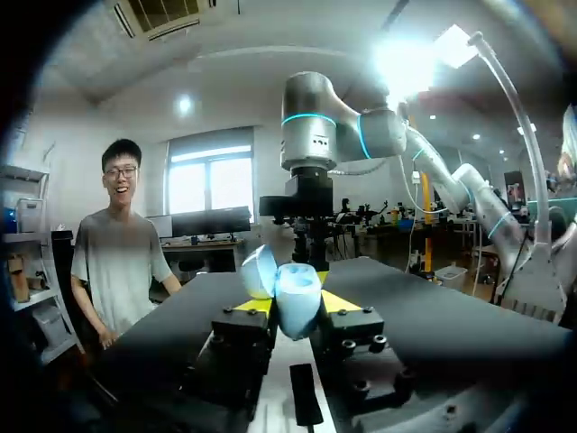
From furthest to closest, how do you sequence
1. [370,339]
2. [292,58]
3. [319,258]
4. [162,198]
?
[162,198]
[292,58]
[319,258]
[370,339]

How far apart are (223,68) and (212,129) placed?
4.083 feet

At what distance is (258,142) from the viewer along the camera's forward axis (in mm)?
2755

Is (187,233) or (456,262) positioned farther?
(187,233)

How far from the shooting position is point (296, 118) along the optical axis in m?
0.268

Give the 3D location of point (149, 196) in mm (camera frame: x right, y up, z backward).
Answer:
(-2503, 414, -2484)

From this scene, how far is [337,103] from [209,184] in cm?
288.5

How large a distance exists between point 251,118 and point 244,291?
2746 millimetres

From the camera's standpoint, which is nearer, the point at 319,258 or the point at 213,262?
the point at 319,258

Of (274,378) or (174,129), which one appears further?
(174,129)

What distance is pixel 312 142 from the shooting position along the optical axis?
26.5 centimetres

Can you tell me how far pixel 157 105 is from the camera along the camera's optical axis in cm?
165.8

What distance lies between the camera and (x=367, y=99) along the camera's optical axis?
2209 millimetres

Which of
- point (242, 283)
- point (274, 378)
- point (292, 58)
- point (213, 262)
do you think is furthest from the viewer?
point (213, 262)

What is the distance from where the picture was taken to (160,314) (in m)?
0.297

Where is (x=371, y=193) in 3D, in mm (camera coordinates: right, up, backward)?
(1188, 430, -2826)

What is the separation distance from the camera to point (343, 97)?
7.265ft

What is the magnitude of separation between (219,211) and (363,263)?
2078 mm

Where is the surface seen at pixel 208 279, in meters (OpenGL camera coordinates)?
(-0.306, -0.203, -0.587)

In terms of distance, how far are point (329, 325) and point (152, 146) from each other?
3.784 m

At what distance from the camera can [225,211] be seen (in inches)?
90.94

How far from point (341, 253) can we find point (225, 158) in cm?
223.3

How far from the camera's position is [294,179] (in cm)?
28.7
